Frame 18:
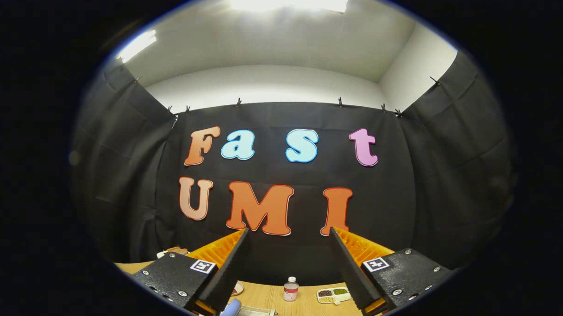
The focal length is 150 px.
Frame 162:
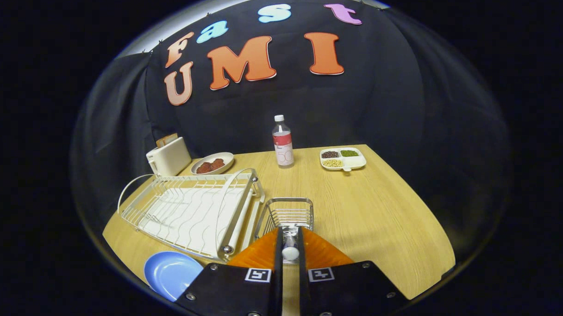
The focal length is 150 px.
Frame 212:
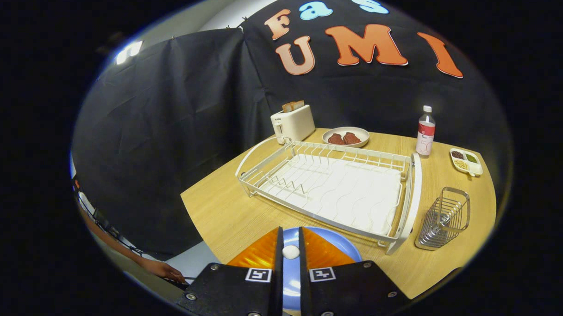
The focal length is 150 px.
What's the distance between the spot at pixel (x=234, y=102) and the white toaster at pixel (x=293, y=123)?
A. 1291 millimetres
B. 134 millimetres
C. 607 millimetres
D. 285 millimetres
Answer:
C
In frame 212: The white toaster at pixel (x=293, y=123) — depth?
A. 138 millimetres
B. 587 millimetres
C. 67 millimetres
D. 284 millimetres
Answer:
B
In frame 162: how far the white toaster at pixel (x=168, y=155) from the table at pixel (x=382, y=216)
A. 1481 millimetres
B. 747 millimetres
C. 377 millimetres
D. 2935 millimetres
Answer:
B
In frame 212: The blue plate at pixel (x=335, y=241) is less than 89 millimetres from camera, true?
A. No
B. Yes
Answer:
A
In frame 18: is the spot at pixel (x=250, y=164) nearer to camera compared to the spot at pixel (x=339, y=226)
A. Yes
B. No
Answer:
B
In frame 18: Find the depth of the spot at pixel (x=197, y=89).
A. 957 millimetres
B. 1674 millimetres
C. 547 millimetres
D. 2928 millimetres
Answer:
B
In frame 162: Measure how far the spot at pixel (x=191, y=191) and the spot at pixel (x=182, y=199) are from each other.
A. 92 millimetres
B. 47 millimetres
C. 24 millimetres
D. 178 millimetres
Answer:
B
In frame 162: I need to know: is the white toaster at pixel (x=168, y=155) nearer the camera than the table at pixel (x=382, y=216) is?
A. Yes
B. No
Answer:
B
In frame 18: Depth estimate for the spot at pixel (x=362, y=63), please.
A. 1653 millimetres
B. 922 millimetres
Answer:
A
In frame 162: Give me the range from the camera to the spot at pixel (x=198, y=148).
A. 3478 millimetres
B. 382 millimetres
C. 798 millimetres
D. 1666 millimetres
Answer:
C
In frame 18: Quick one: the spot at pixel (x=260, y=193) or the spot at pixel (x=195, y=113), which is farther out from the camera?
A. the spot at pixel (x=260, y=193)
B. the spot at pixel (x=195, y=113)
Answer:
B
